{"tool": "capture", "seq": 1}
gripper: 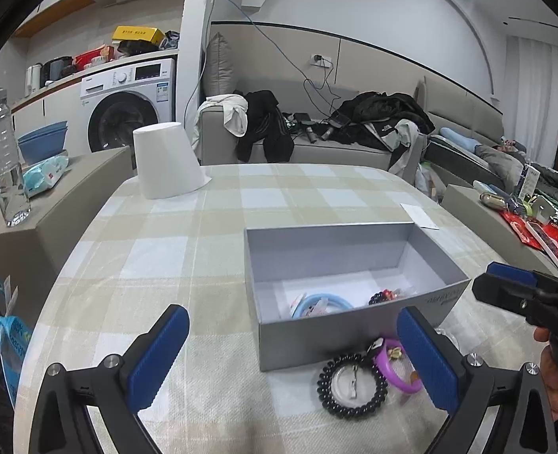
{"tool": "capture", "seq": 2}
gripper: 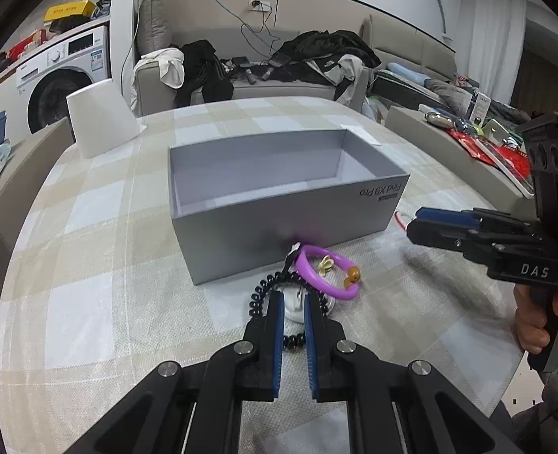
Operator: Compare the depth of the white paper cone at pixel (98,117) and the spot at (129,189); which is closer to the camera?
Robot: spot at (129,189)
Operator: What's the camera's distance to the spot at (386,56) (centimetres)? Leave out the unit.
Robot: 177.9
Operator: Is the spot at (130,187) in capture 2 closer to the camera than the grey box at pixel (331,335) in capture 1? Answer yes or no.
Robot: No
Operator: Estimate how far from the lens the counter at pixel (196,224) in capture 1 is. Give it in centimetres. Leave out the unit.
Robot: 32.2
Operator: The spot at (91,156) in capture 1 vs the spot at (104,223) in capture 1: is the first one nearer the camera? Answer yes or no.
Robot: No
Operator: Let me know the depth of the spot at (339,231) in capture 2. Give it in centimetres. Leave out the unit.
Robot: 19.0
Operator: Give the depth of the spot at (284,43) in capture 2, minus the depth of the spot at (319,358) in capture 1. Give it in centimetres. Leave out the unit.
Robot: 125.1
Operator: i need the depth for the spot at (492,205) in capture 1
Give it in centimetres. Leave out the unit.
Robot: 36.4
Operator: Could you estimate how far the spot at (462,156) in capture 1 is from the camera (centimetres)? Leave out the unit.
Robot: 151.0
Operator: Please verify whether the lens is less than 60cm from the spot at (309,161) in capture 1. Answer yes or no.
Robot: No
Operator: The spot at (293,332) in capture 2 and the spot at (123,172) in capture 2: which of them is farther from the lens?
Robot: spot at (123,172) in capture 2
